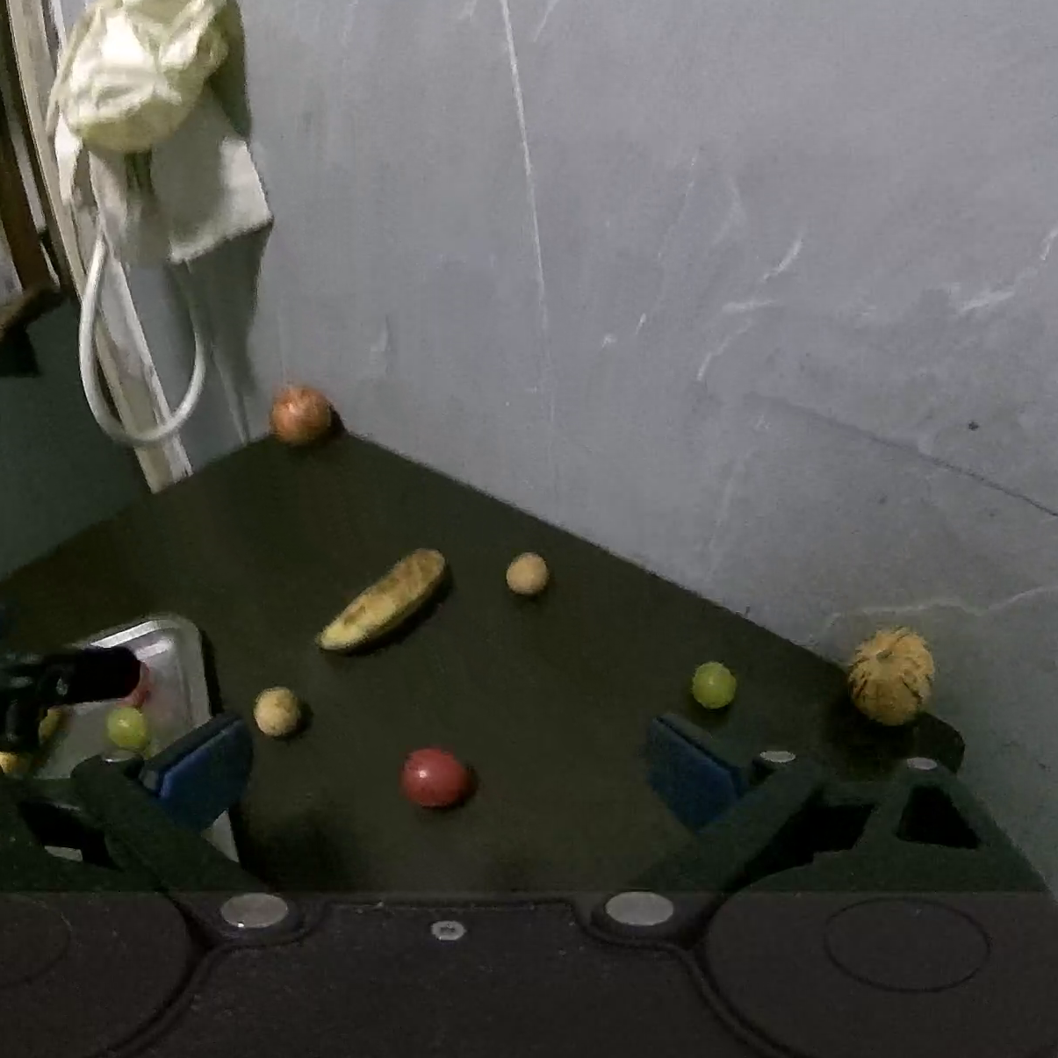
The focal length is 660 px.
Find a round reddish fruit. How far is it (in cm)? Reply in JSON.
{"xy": [433, 776], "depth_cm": 30.5}
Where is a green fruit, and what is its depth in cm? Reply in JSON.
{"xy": [716, 685], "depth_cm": 32.9}
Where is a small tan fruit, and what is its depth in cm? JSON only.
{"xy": [891, 669], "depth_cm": 28.0}
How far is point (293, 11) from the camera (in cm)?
38.5
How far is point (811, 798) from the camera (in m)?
0.077
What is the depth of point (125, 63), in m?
0.413
